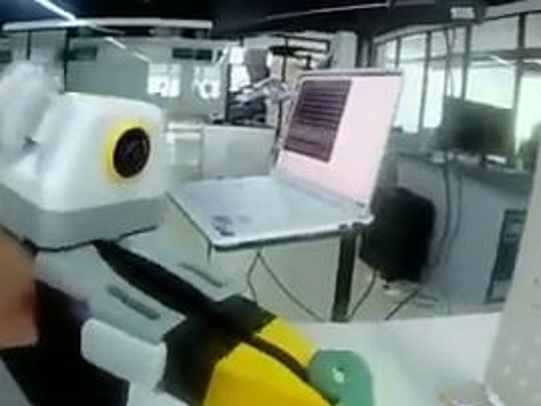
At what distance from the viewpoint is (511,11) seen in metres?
3.844

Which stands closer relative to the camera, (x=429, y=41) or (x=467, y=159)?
(x=467, y=159)

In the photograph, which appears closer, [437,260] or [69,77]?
[437,260]

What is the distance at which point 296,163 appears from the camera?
85.1 cm

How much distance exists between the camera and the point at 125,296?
152mm

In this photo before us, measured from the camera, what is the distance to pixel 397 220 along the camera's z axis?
2523 millimetres

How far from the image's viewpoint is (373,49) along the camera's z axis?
2.446 ft

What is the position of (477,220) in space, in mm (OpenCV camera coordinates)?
(1180, 91, 2225)

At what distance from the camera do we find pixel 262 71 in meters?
5.016

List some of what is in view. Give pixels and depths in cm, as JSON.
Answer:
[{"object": "open laptop", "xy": [308, 153], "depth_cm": 81.6}, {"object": "green plate", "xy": [342, 380], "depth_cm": 15.3}]

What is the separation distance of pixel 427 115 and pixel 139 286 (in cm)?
533.7

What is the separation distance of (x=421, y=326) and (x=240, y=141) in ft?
12.158

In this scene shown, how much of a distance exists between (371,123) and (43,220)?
0.592 m

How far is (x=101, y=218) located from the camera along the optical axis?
0.171 metres

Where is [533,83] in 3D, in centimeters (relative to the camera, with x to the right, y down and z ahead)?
(273.2, -127.8, 370.6)

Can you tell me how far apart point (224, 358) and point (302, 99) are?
790 millimetres

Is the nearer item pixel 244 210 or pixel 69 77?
pixel 244 210

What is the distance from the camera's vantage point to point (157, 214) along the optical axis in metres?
0.205
